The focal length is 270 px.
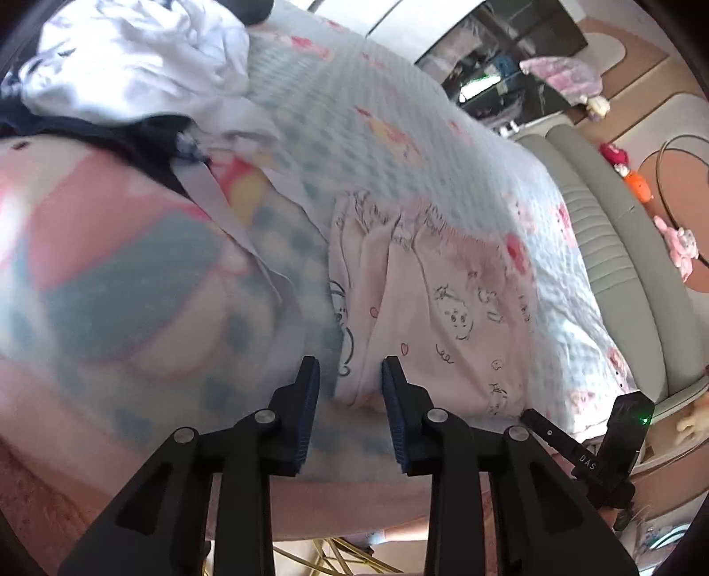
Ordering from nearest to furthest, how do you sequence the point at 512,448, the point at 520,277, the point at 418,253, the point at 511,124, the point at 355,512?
the point at 512,448 → the point at 355,512 → the point at 418,253 → the point at 520,277 → the point at 511,124

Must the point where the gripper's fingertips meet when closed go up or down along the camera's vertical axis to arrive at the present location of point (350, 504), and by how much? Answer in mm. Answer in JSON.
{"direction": "down", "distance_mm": 68}

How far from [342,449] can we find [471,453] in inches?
3.01

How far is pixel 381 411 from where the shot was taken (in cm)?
13.4

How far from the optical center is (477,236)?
1.150 ft

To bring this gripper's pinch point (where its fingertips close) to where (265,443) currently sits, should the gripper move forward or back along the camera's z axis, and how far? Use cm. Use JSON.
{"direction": "back", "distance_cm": 6.5}

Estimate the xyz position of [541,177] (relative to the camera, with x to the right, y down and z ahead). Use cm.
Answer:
(74.7, -44.6, 79.0)

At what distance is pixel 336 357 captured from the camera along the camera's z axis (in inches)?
5.12

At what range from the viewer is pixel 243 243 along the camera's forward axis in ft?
0.417

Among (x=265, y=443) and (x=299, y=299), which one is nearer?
(x=265, y=443)

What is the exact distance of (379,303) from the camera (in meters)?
0.145

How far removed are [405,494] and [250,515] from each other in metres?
0.121

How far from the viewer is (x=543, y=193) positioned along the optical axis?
74.8 cm

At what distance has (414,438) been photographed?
2.75 inches

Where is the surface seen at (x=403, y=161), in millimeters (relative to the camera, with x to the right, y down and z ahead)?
(70, -165, 312)

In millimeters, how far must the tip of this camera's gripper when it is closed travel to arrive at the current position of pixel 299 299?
39

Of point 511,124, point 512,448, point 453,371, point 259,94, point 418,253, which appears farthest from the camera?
point 511,124

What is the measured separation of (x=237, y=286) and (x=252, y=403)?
0.051 meters

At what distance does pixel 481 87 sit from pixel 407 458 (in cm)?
232.9

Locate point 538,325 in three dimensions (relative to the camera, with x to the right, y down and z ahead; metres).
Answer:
(0.308, 0.051, 0.364)

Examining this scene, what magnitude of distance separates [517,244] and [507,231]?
0.033m

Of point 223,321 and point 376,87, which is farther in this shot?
point 376,87

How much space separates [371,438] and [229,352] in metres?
0.082

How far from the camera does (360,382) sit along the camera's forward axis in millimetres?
119

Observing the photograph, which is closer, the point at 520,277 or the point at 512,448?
the point at 512,448

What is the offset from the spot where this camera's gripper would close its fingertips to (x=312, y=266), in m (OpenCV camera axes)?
(-0.019, -0.049, 0.018)

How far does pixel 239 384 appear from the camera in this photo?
0.341 ft
